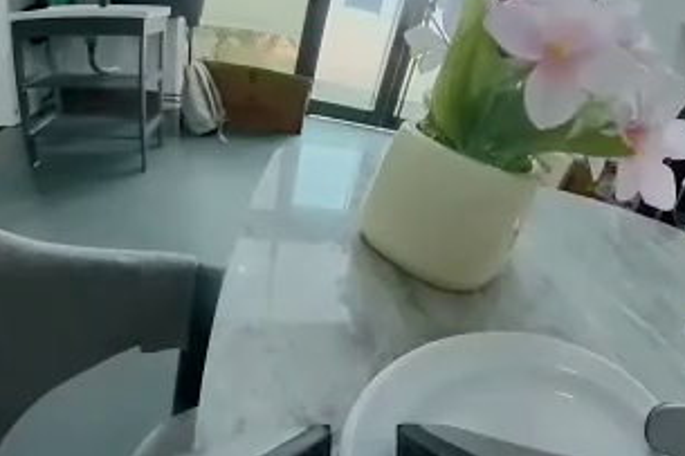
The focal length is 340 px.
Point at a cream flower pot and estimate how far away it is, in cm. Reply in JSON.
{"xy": [443, 216], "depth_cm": 18.0}
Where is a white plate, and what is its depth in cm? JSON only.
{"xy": [540, 391], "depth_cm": 13.2}
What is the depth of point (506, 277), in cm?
23.4
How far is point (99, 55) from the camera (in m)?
1.276
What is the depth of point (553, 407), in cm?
12.9
